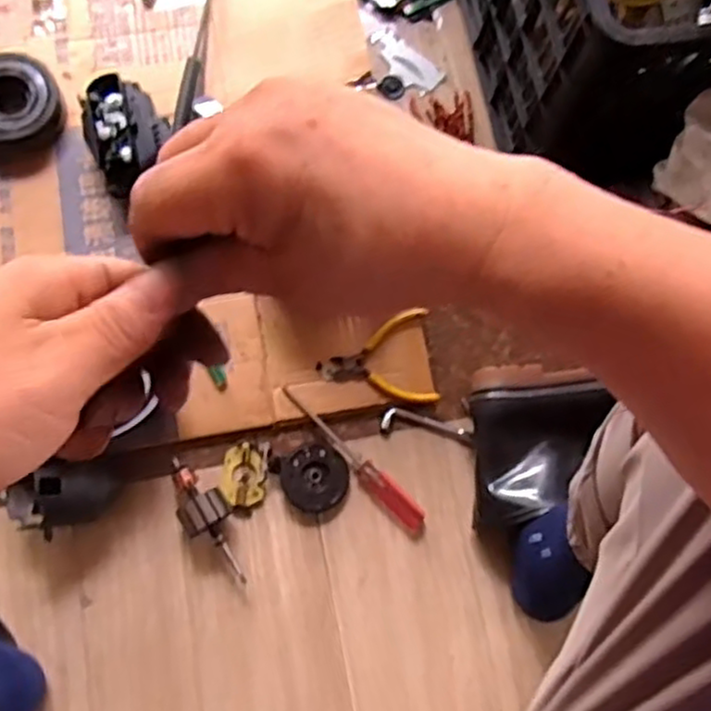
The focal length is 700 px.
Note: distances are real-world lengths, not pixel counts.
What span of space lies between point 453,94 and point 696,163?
0.319 m

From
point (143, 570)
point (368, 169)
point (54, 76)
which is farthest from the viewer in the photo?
point (54, 76)

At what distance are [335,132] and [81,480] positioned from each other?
54.7cm

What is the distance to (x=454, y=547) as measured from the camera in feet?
2.398

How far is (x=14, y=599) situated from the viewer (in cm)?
69.2

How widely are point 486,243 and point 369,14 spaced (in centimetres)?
75.8

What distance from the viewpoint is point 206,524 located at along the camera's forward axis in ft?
2.211

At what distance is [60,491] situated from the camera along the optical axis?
0.644 m

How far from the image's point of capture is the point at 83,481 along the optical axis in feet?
2.173

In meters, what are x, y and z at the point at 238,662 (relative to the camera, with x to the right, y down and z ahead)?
(-0.116, 0.304, 0.695)

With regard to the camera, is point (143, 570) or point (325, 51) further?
point (325, 51)

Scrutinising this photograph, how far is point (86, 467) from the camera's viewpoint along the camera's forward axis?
2.167 ft

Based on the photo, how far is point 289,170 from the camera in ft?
0.661

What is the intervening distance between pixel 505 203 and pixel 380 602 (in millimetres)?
575

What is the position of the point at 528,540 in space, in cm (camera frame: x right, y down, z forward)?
(16.1, 17.2, 65.3)

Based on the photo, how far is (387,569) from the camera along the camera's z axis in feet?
2.359

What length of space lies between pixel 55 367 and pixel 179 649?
0.571 metres

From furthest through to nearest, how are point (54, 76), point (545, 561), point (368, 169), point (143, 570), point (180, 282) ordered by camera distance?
point (54, 76) > point (143, 570) > point (545, 561) > point (180, 282) > point (368, 169)

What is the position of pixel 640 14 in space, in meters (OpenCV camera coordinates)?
(0.266, -0.319, 0.655)

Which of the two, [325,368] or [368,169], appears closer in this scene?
[368,169]

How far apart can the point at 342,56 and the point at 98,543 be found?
601 millimetres

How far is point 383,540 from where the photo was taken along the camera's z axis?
2.375 feet

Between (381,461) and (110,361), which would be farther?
(381,461)
